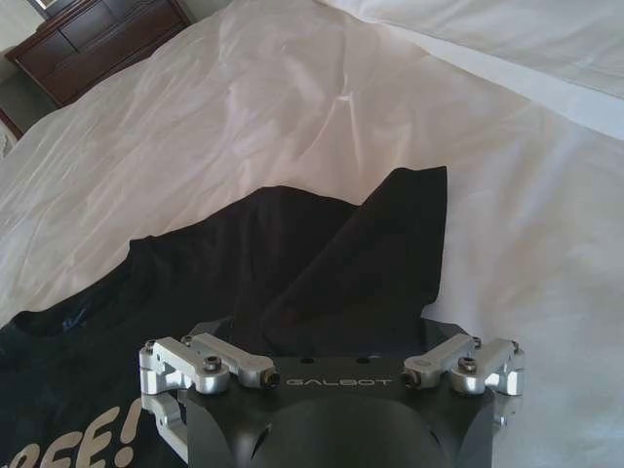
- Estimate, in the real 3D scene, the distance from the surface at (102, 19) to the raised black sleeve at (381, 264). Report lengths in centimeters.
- 290.2 centimetres
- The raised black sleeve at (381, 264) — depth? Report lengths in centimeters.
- 26.1 centimetres
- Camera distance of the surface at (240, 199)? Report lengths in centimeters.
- 41.1 centimetres
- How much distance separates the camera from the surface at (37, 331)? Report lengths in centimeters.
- 43.4 centimetres
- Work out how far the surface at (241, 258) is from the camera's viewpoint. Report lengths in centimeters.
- 35.9 centimetres
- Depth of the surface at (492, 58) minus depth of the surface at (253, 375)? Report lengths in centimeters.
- 20.7 centimetres
